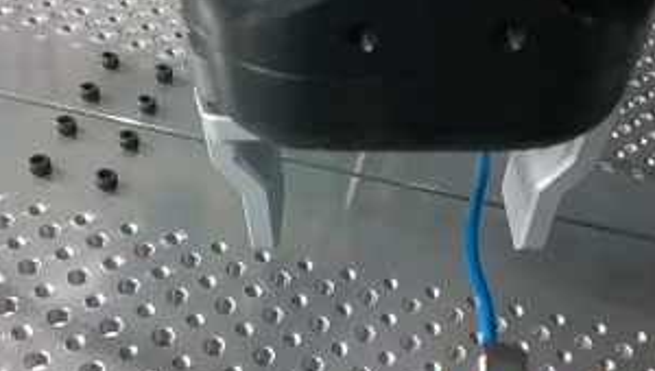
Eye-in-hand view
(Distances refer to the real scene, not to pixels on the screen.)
distance from the spot at pixel <435, 256> to the spot at pixel <182, 123> is roughly 150 mm
Between the spot at pixel <33, 134> and the spot at pixel <173, 40>, the more distant from the lens is the spot at pixel <173, 40>.
Judging by eye, the spot at pixel <435, 256> is 321 mm from the camera.
From the viewpoint of this photo, the spot at pixel <182, 123> is 355 mm away.
The Euclidean distance from the spot at pixel <173, 40> to the spot at pixel <463, 345> measures 252 mm.
Looking through the camera, the spot at pixel <463, 345> is about 285 mm away.
In this image, the spot at pixel <597, 280> is behind the spot at pixel <46, 276> by roughly 57 mm.
